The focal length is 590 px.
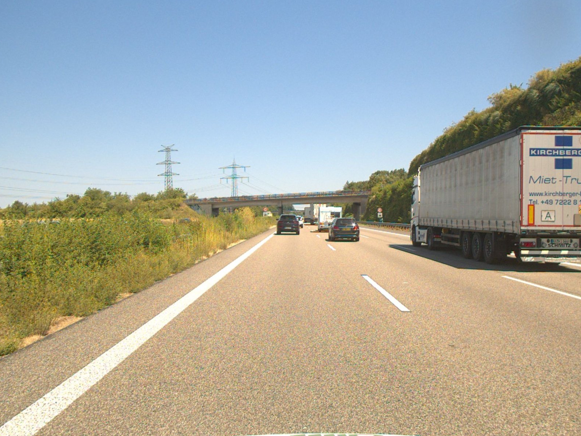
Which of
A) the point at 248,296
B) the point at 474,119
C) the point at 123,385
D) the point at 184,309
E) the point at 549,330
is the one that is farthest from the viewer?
the point at 474,119

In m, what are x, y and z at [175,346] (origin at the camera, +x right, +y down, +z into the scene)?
(-1.34, 1.44, 6.94)

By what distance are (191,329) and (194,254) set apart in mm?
12481

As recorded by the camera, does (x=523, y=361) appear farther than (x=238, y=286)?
No

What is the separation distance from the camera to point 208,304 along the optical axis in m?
10.3

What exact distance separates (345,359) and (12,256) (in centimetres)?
607

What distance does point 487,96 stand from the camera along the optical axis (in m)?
66.7

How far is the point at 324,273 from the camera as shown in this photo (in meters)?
15.9

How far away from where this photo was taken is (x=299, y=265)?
1877 centimetres

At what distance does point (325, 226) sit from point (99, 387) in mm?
53787

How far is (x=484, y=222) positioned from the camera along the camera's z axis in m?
20.2

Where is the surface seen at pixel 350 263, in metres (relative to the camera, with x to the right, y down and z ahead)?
(1.95, 1.42, 19.26)

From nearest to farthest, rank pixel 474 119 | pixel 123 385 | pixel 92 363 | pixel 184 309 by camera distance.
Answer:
pixel 123 385, pixel 92 363, pixel 184 309, pixel 474 119

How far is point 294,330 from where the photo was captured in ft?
26.2

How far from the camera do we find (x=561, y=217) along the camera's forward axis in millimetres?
16013

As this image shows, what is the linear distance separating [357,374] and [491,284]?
880cm

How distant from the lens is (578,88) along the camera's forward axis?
152ft

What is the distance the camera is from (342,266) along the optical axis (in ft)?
59.9

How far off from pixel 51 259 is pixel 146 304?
1929 mm

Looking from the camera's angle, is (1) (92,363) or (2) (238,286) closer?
(1) (92,363)

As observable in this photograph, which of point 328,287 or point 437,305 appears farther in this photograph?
point 328,287

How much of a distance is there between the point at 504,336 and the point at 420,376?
2463 mm

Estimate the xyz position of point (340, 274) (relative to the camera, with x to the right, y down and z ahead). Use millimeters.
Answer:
(1353, 1430, 15775)
